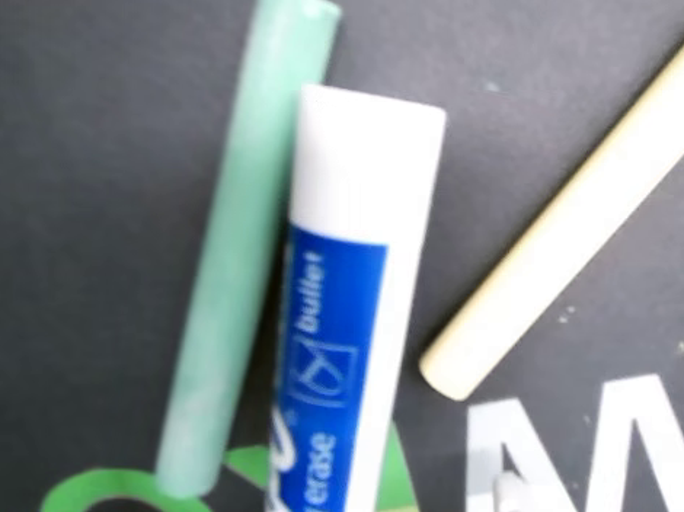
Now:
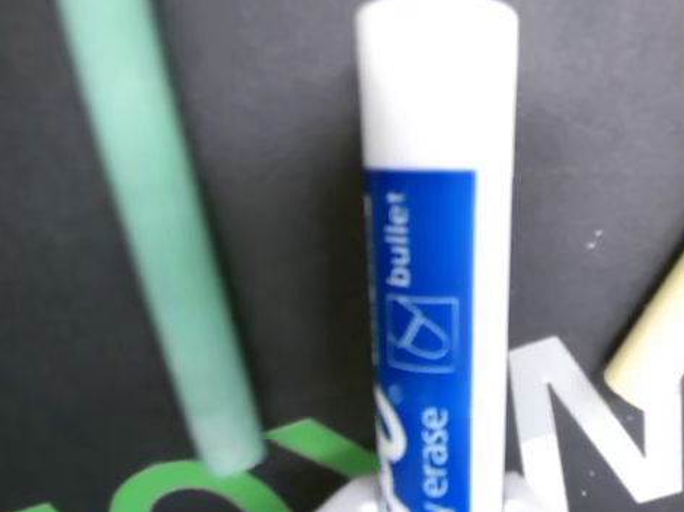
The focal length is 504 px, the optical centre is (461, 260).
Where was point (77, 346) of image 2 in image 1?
[38, 341]
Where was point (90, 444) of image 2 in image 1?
[34, 439]
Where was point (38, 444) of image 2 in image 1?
out of view
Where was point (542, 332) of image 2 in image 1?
[503, 392]
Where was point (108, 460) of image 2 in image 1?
[49, 457]
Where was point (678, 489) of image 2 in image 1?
out of view
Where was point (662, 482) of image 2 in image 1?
out of view
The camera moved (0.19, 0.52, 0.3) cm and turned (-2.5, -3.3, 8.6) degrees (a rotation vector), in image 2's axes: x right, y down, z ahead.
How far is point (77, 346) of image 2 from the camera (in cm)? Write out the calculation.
Same point in image 1: (38, 341)
Lens distortion: small
Without the rotation = (38, 341) rotated by (2.5, 3.3, -8.6) degrees = (102, 372)
Shift in y = 372 − 346 = 26 px
Pixels from centre = 372 − 260 = 112 px
Depth = (focal length × move down − pixels from centre × move ahead) / shift = (504 × 0.52 − 112 × 0.3) / 26 = (262.08 − 33.6) / 26 = 228.48 / 26 = 8.8 cm
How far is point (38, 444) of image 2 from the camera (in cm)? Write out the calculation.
Same point in image 1: out of view, so can't triangulate
Depth by eye ≈ 9.4 cm
